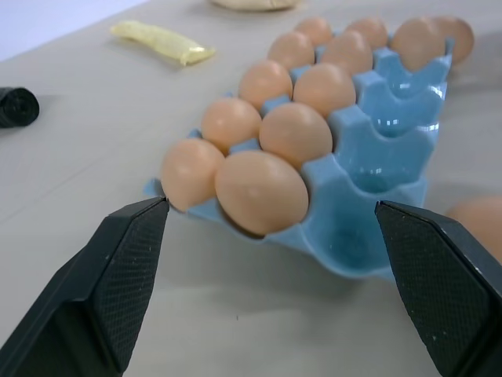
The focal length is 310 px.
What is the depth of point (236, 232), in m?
0.151
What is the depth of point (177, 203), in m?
0.168
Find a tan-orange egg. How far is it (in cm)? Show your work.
Position in the image: (262, 194)
Endpoints: (223, 209), (297, 172)
Apparent size = √((297 - 223)² + (209 - 172)²) = 83 px
Actual size ≈ 4.0 cm
Distance = focal length · actual size / apparent size = 310 · 4.0 / 83 = 14.9 cm
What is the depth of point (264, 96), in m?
0.215
